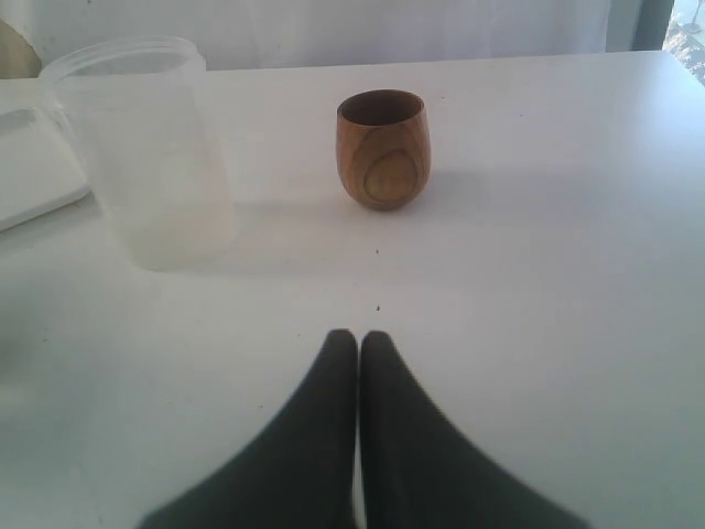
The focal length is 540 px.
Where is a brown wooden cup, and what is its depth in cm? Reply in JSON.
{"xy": [382, 148], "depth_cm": 41.9}
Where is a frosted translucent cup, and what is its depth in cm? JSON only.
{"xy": [143, 155], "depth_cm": 35.7}
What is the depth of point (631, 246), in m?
0.406
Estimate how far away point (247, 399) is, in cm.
32.5
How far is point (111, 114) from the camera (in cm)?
33.2
